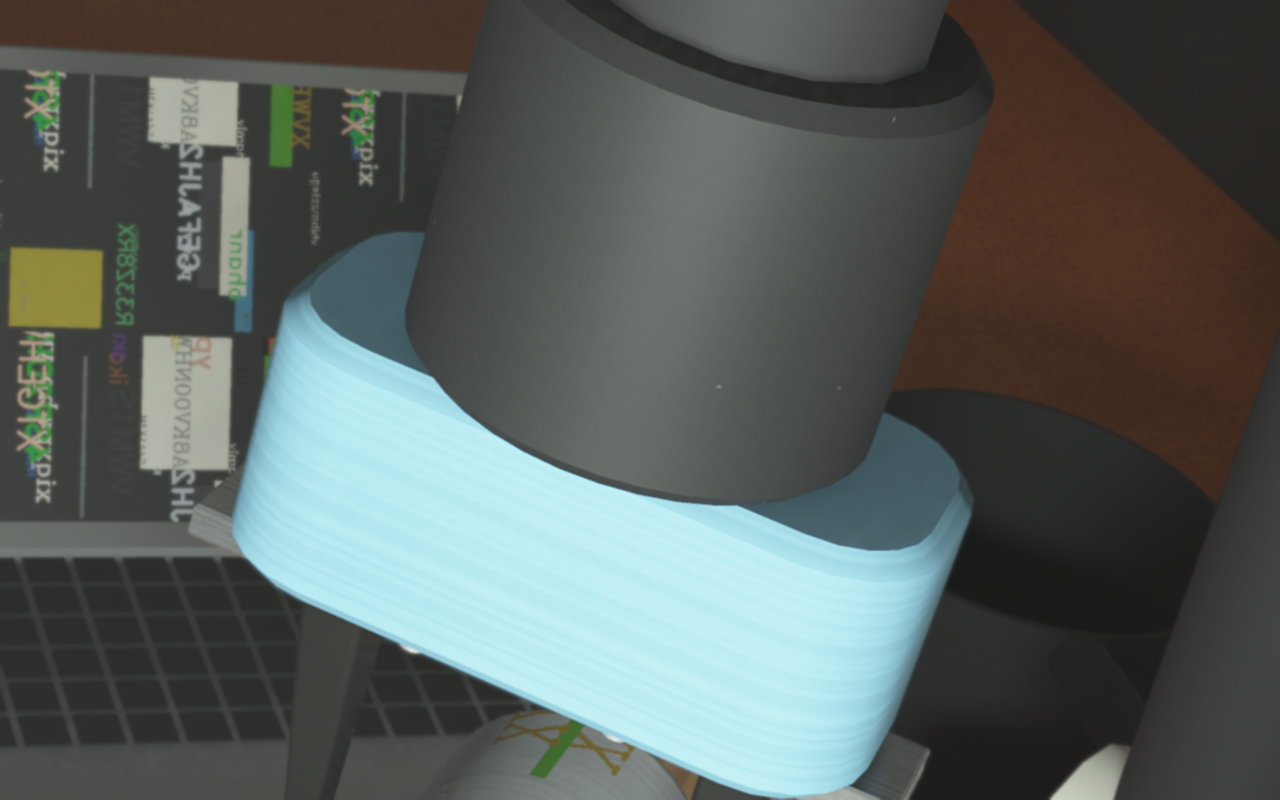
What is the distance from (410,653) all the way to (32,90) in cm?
25.1

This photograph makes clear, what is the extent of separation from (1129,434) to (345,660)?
1.024 metres

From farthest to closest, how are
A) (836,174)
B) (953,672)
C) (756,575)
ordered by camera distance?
(953,672), (756,575), (836,174)

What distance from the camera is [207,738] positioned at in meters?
1.110

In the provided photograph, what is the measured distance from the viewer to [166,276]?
1.202m

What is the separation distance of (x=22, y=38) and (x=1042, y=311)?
1.717 ft

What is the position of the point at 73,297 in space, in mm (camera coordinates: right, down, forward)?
(-211, -38, 1188)

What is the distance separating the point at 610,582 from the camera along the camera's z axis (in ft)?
1.513

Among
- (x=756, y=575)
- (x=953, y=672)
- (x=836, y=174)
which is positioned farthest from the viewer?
(x=953, y=672)

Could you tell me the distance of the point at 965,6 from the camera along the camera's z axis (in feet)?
6.280

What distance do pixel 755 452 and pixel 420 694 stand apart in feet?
2.399

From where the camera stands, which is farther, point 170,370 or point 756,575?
point 170,370

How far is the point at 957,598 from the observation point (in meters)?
1.146

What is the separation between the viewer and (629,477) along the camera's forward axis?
444 mm

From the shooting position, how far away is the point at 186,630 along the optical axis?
1.162 meters

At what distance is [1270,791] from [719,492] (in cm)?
40.3

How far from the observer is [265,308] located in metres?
1.218

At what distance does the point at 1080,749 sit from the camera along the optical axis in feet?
3.855

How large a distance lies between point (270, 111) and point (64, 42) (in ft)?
1.321

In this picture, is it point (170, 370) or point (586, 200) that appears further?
point (170, 370)

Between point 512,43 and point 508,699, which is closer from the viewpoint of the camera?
point 512,43

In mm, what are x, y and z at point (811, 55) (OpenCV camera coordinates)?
(23, -46, 426)

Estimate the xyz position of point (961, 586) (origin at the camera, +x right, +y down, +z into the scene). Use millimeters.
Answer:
(134, 78, 1329)
